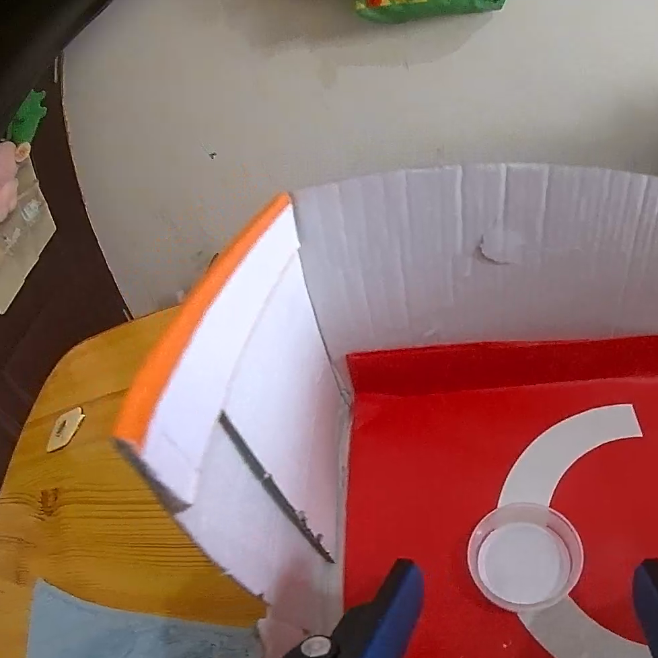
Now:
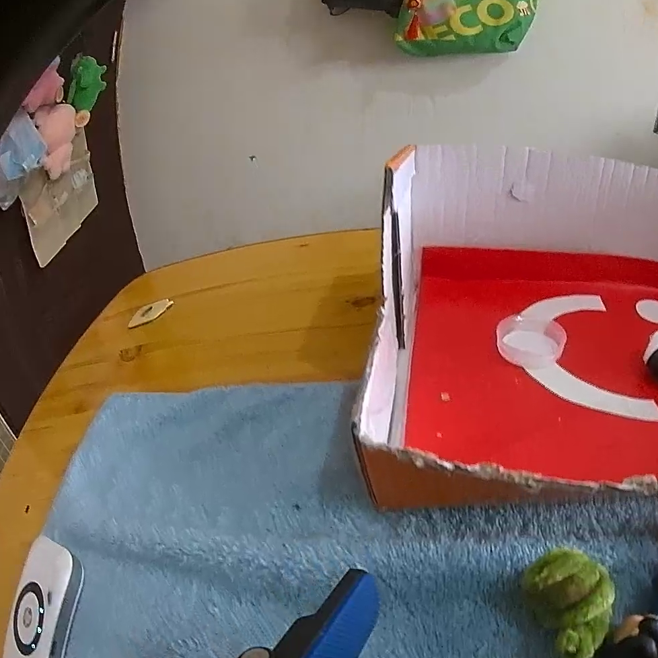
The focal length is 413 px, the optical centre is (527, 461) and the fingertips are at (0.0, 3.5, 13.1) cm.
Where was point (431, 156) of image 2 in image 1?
[324, 208]
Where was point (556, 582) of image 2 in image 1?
out of view
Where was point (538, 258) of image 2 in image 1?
[535, 351]
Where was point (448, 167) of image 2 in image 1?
[358, 222]
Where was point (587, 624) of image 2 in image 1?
out of view
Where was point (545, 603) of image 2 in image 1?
out of view
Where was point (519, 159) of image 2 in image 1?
[490, 189]
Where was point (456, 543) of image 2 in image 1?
out of view
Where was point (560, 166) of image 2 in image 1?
[565, 195]
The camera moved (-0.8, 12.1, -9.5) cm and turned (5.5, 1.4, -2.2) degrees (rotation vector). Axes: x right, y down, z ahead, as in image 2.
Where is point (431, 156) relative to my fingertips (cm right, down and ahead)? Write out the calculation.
Same point in image 1: (324, 208)
Lens distortion: large, but it has little effect on this depth
Corrected for the turn = (324, 208) rotated by (-5.5, -1.4, 2.2) degrees = (331, 250)
Parallax in x = 331 - 431 = -100 px
Pixels from centre = 331 - 527 = -196 px
Depth = (focal length × move right - pixels from centre × move ahead) / parallax = (413 × (-0.8) - (-196) × (-9.5)) / (-100) = (-330.4 - 1862) / (-100) = -2192.4 / (-100) = 21.9 cm
Right of the camera ≈ -6.5 cm
Down from the camera ≈ -20.7 cm
Offset = (right, down, depth) - fingertips = (-6.5, -20.7, 21.9) - (0.0, 3.5, 13.1) = (-6.5, -24.2, 8.8) cm
Between the fingers? no
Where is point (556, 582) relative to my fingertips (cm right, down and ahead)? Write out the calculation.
Same point in image 1: out of view, so can't triangulate
Estimated depth ≈ 12.9 cm
Right of the camera = (x - centre x) × depth / focal length = (556 - 527) × 12.9 / 413 = 0.9 cm
Down from the camera = (y - centre y) × depth / focal length = (582 - 461) × 12.9 / 413 = 3.8 cm
Offset = (right, down, depth) - fingertips = (0.9, 3.8, 12.9) - (0.0, 3.5, 13.1) = (0.9, 0.3, -0.2) cm
Between the fingers? yes
